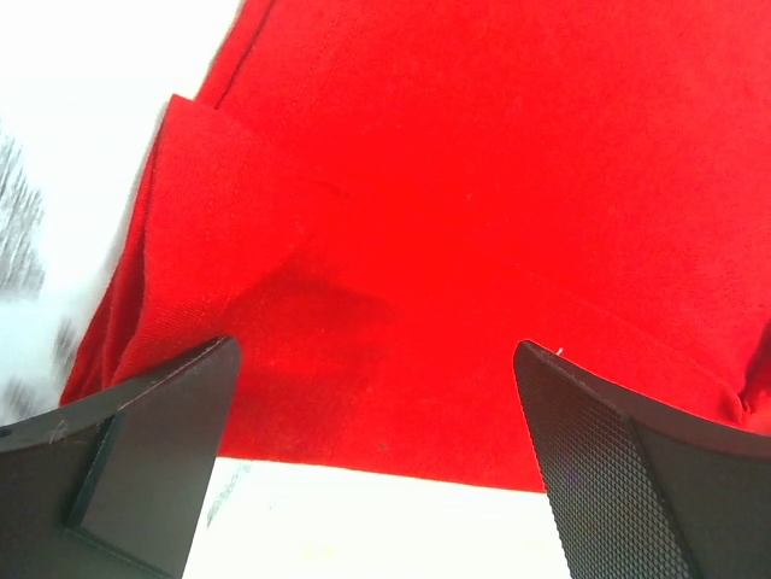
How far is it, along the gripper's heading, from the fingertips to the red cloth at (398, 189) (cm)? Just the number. 5.0
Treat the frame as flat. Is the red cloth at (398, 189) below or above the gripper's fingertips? Above.
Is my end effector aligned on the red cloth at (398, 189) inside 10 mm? Nope.
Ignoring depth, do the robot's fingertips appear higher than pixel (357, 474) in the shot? Yep.
